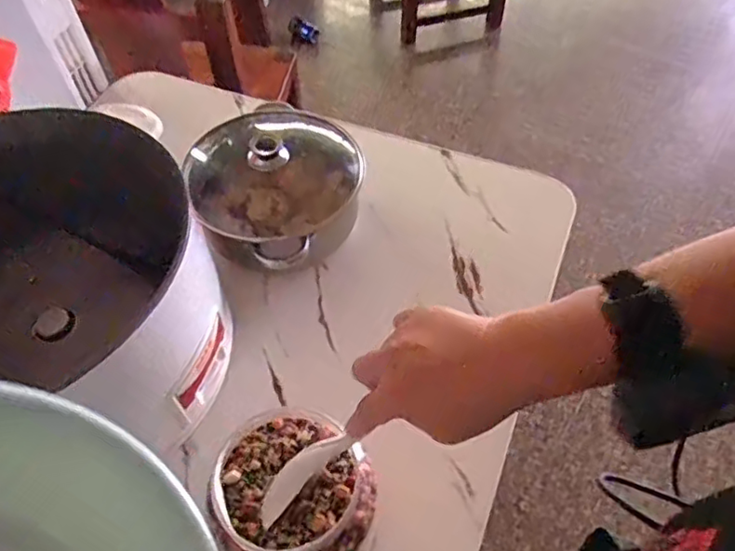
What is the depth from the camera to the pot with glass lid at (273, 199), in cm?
79.7
